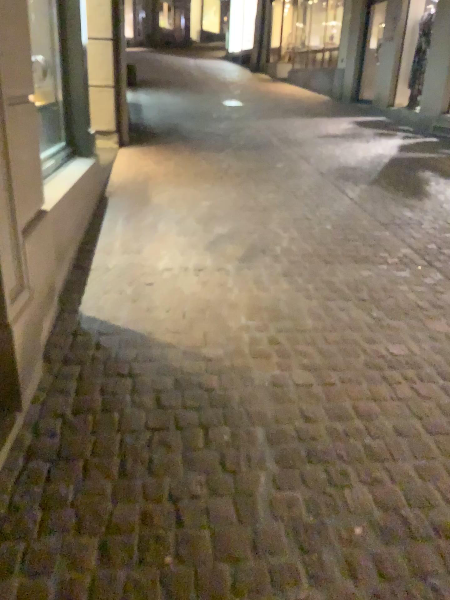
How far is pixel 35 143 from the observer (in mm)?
2043

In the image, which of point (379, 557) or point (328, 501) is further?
point (328, 501)

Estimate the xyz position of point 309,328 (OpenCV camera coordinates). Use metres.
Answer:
(0.43, 0.18, 2.56)

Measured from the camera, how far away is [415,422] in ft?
6.49

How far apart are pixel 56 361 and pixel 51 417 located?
1.18 ft

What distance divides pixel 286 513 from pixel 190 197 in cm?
326

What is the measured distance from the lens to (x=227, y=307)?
2709 millimetres

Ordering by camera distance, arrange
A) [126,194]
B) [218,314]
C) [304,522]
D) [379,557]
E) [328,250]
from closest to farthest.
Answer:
[379,557]
[304,522]
[218,314]
[328,250]
[126,194]

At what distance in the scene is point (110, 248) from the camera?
330cm

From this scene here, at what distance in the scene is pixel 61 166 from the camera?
3.23 meters

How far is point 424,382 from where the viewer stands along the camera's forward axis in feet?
7.30

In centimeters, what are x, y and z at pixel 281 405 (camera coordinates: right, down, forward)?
(23, 45, 201)

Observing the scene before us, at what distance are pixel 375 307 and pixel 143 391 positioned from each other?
143cm

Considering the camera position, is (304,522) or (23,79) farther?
(23,79)

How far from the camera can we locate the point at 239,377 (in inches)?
85.5

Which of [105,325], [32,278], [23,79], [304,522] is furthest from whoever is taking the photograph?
[105,325]

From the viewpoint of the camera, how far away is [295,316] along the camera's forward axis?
266 cm

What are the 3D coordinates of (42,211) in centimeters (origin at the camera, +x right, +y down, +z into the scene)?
(-77, -35, 214)

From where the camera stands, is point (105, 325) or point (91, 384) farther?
point (105, 325)

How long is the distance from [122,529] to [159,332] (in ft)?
3.58

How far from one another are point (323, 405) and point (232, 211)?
2.42 m

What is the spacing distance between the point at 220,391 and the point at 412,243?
2361 mm

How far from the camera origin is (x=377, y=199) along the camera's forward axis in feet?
15.6
